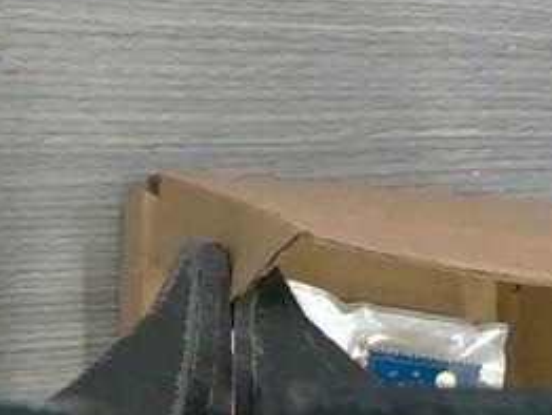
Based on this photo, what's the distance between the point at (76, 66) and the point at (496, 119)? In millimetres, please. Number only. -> 138
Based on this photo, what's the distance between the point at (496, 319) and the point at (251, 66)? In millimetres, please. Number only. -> 107
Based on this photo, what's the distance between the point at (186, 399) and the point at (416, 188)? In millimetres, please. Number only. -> 188
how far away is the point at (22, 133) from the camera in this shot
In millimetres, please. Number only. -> 221
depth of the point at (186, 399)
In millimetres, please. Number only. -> 83
